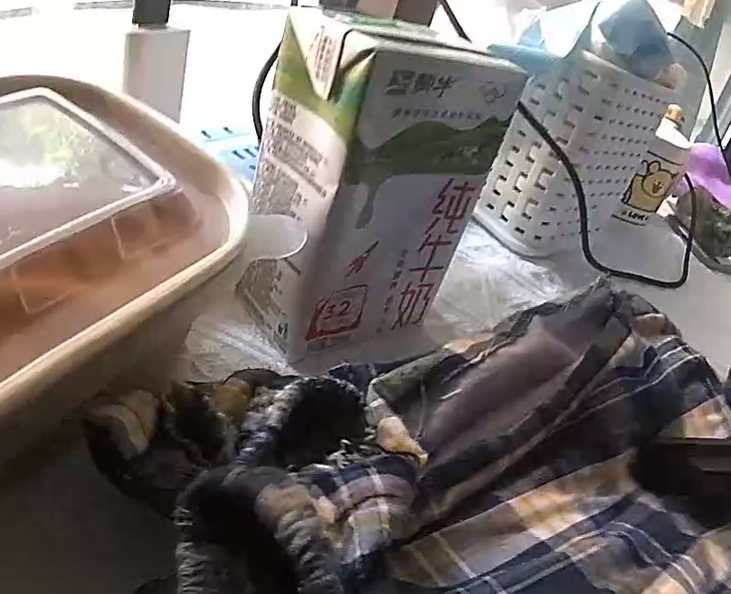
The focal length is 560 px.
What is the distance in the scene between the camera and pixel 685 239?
1.305ft

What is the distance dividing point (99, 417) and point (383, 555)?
65mm

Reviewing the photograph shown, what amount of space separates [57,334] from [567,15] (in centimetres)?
25.2

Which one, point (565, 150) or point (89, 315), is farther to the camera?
point (565, 150)

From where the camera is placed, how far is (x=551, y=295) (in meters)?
0.264

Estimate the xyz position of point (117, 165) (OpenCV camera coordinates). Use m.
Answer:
(-0.064, -0.037, 0.134)

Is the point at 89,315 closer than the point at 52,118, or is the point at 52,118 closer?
the point at 89,315

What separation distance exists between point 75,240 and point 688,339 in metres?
0.319

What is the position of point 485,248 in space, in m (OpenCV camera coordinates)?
(0.061, -0.026, 0.277)

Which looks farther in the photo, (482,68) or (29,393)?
(482,68)

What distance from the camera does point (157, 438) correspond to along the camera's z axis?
0.360 feet

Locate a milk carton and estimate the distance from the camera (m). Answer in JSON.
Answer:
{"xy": [381, 197], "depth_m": 0.160}

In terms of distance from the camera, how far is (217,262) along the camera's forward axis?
4.88 inches

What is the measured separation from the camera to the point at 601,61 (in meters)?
0.223

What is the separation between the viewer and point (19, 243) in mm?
102

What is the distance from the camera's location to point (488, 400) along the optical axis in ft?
0.462

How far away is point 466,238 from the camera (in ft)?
0.917
